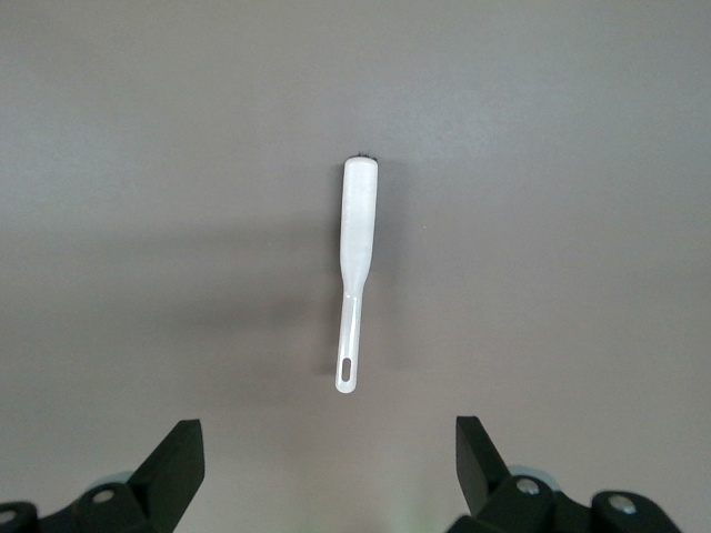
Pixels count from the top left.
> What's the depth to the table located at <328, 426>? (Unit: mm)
Roughly 616 millimetres
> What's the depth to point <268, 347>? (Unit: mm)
Roughly 591 millimetres
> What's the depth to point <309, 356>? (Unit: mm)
Roughly 592 millimetres
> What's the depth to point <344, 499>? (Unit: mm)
Roughly 643 millimetres
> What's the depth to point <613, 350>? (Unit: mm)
Roughly 578 millimetres
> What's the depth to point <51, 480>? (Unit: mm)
Roughly 649 millimetres
